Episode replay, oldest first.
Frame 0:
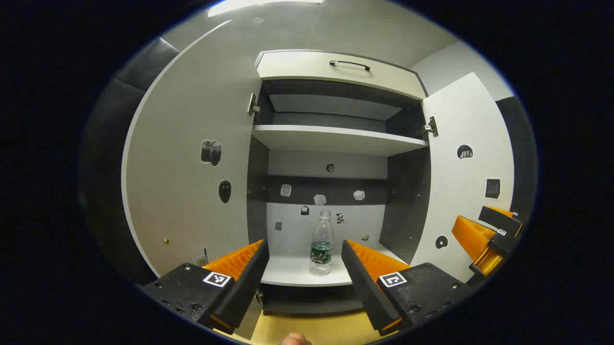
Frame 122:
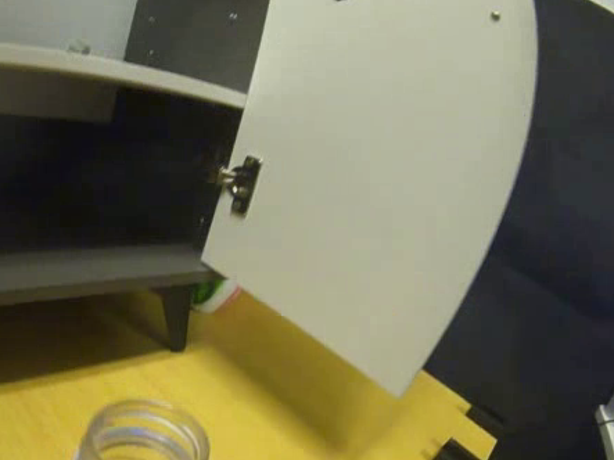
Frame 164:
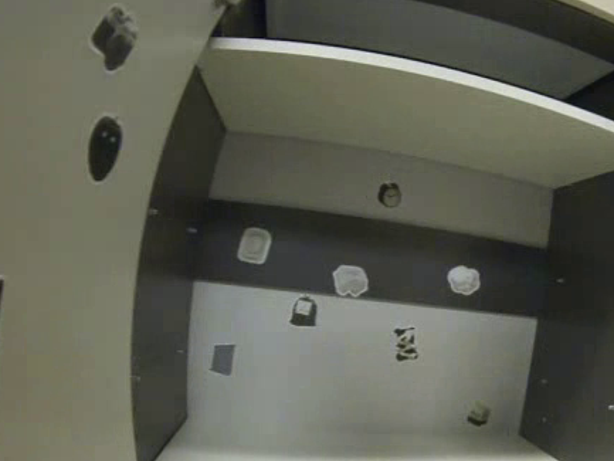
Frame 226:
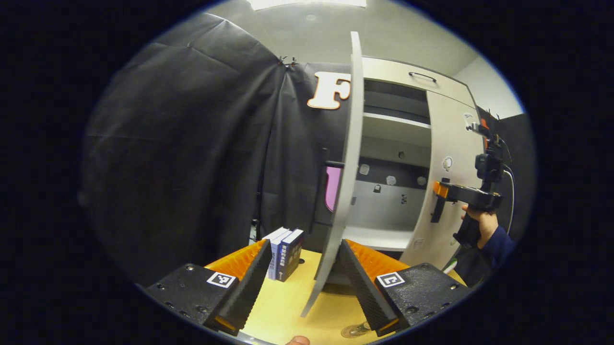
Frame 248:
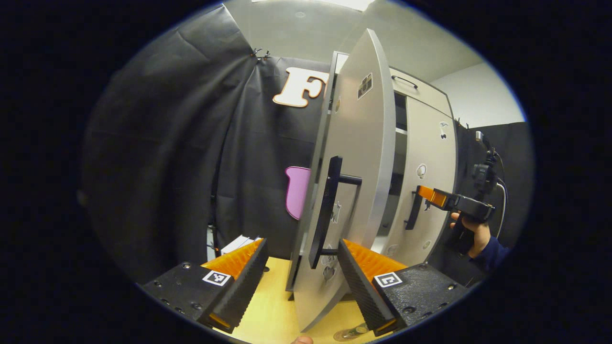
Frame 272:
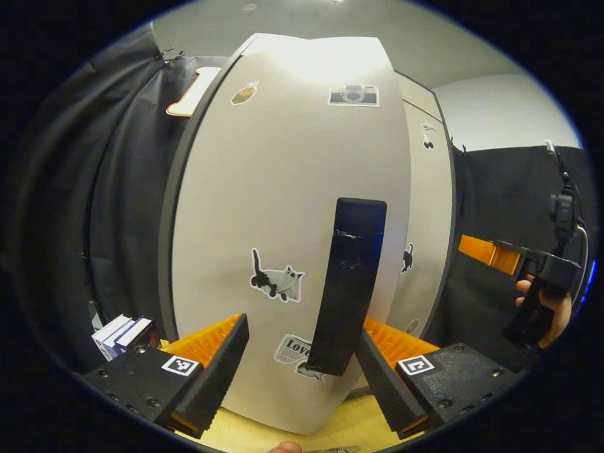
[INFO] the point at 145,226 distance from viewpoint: 437 mm
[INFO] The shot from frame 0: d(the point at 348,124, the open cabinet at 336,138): 248 mm
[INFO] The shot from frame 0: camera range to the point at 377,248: 508 mm
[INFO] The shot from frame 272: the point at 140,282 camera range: 434 mm
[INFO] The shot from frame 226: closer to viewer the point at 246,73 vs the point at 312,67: the point at 246,73
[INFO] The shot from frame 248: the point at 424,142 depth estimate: 381 mm
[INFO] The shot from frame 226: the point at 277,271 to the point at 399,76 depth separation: 173 mm
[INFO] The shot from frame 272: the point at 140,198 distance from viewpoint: 425 mm
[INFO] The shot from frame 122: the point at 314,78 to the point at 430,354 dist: 249 mm
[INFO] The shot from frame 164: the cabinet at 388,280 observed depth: 587 mm
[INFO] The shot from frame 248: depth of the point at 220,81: 395 mm
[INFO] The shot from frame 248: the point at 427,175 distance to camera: 380 mm
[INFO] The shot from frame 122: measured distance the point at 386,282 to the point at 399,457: 250 mm
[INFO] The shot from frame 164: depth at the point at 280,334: 576 mm
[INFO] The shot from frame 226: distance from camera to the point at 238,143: 526 mm
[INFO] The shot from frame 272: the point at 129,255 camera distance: 414 mm
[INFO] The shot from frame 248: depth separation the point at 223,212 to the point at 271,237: 109 mm
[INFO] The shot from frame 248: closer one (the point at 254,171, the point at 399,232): the point at 399,232
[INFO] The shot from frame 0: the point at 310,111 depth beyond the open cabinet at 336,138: 166 mm
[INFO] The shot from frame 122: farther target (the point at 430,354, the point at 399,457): the point at 399,457
